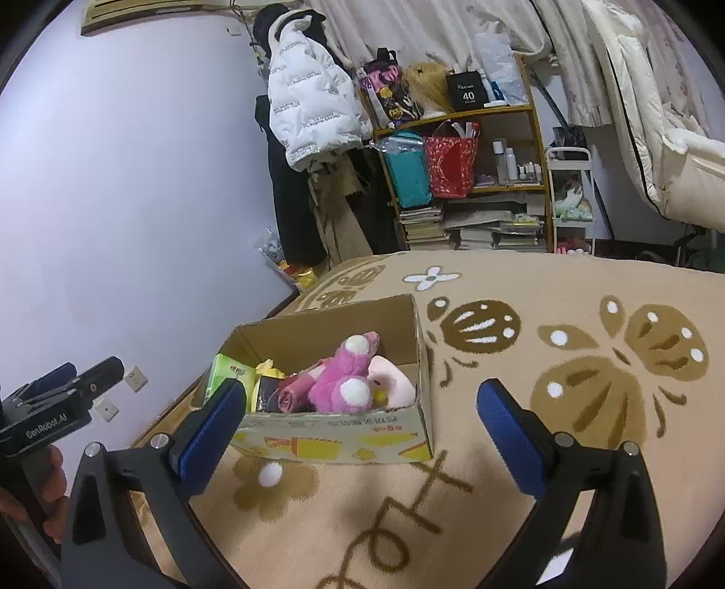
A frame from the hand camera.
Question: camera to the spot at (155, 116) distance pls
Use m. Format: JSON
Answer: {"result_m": 0.764}

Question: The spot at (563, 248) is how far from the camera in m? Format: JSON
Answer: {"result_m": 0.946}

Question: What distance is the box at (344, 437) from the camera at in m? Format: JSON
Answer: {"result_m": 0.222}

